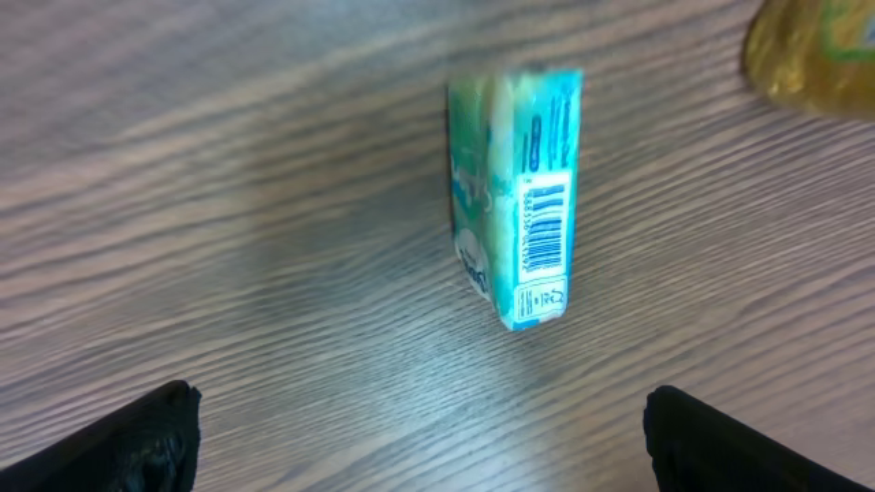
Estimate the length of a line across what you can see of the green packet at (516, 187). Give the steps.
Real span ≈ 7.5 cm
Edges: (516, 73), (516, 330)
Span in pixels = 330 - 73 = 257 px
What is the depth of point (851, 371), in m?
0.234
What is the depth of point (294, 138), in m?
0.161
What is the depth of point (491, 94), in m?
0.120
